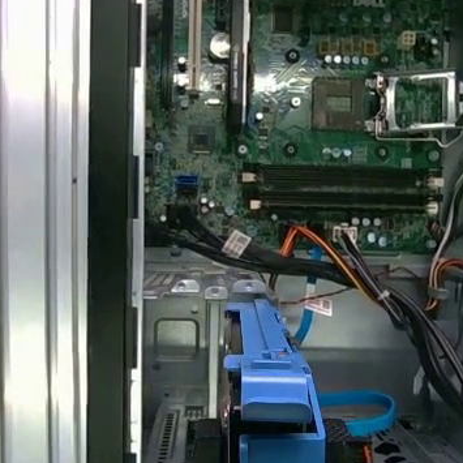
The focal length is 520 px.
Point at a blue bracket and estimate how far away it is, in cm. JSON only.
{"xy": [282, 436], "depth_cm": 12.6}
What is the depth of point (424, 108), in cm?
42.2
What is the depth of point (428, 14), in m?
0.420
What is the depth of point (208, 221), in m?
0.412
